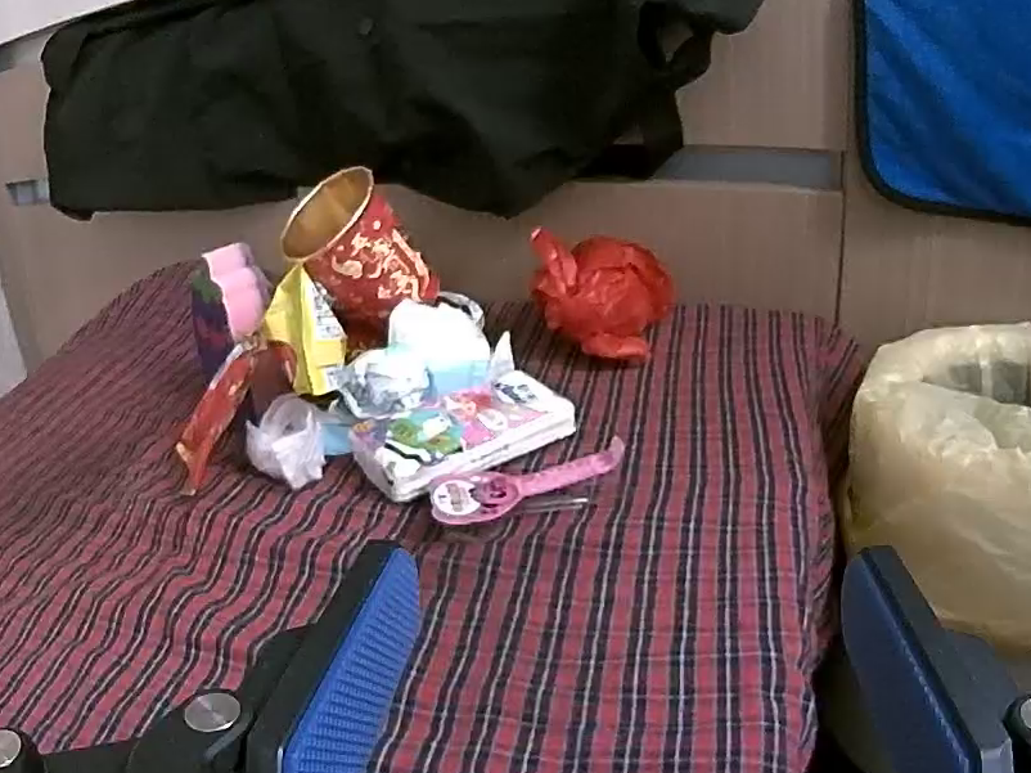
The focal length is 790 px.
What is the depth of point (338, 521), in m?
0.36
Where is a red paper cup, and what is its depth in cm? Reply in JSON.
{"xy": [356, 245], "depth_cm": 40.5}
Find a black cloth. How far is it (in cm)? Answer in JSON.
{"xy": [395, 75], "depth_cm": 51.3}
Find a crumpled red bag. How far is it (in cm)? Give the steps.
Pixel: (603, 296)
Endpoints: (591, 357), (606, 237)
Apparent span = √((606 − 591)² + (357 − 237)²) = 121 px
Physical span ≈ 8.1 cm
Distance from the camera = focal length × physical span / apparent span = 790 × 8.1 / 121 = 52.9 cm
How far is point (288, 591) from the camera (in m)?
0.32
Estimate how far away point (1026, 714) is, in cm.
7.2
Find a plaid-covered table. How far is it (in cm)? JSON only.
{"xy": [138, 609], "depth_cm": 29.5}
